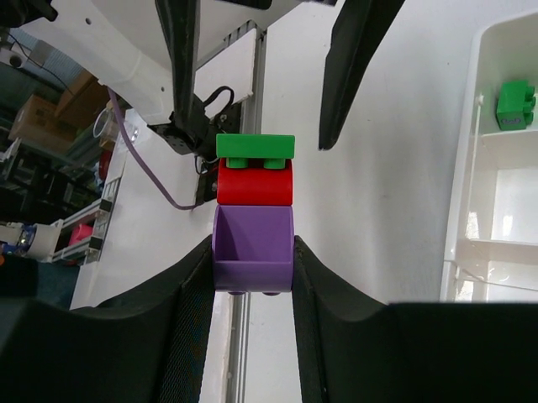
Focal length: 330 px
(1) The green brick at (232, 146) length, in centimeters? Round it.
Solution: 3 cm.
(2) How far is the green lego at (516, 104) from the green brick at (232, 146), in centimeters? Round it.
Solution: 28 cm.
